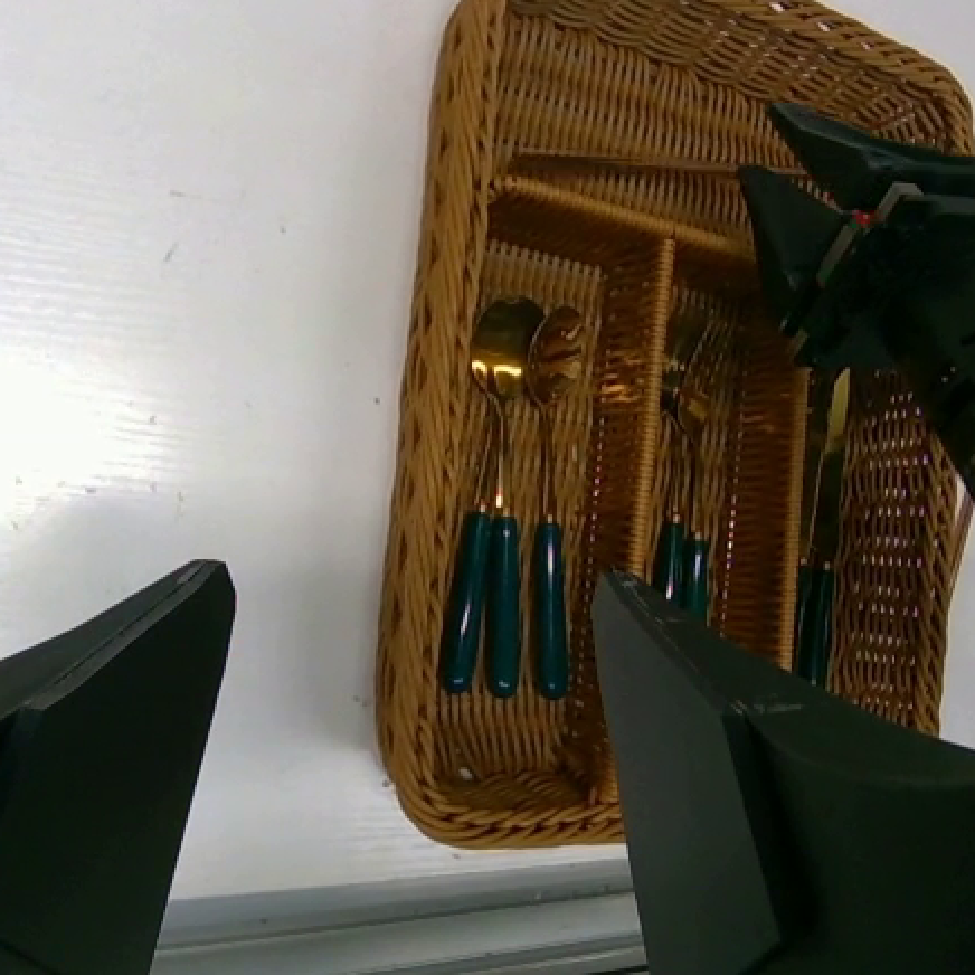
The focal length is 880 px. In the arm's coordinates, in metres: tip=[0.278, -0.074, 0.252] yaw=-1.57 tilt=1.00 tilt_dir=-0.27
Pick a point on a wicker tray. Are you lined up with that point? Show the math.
Wicker tray: pixel (587, 48)
Where the gripper would land if it went straight down: (205, 556)
Error right in the picture ~ 0.174 m
Error up in the picture ~ 0.253 m
Picture right, in the arm's axes = (cos(yaw), sin(yaw)) = (cos(-1.57), sin(-1.57)) = (0.001, -1.000)
Picture up, in the arm's axes = (-sin(yaw), cos(yaw)) = (1.000, 0.001)
Move = error right * picture right + error up * picture up = 0.174 * (0.001, -1.000) + 0.253 * (1.000, 0.001) = (0.253, -0.174) m
Target = tip + move = (0.278, -0.074) + (0.253, -0.174) = (0.531, -0.248) m
Length of the move = sqrt(0.253**2 + (-0.174)**2) = 0.307 m
Lined up (within 0.02 m)? 0.307 >= 0.02, so no
